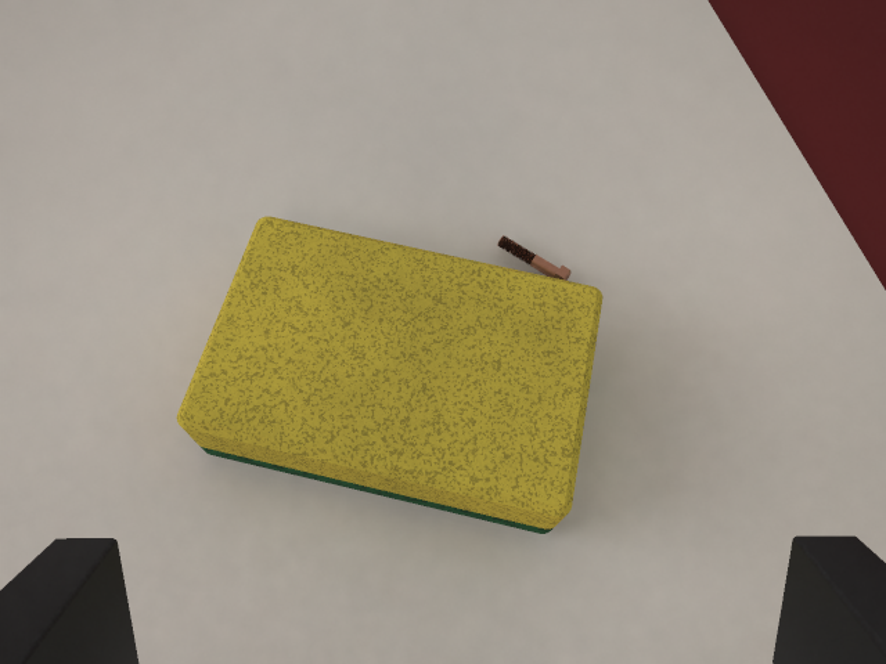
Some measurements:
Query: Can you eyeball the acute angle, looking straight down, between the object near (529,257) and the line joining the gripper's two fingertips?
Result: 35 deg.
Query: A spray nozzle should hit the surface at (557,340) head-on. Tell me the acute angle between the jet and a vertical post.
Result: 0 deg.
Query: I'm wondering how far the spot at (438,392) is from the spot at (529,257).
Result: 6.2 cm.
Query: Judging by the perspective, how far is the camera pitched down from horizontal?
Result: 65 deg.
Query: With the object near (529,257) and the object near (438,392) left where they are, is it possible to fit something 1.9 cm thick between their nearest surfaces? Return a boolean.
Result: False
